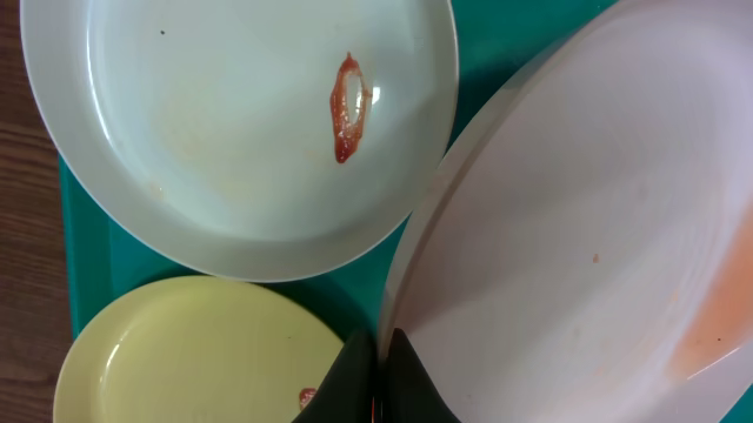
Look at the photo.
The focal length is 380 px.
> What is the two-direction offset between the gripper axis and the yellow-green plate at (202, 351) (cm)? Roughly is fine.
It's 10 cm to the left and 10 cm down in the gripper's frame.
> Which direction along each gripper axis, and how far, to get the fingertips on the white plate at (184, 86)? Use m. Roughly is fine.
The hand-frame displacement from the fingertips to the white plate at (184, 86) is 0.09 m to the left, 0.05 m up and 0.12 m forward.
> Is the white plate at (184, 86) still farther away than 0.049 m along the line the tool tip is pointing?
yes
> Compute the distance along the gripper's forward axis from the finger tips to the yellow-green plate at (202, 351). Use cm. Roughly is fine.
9 cm forward.
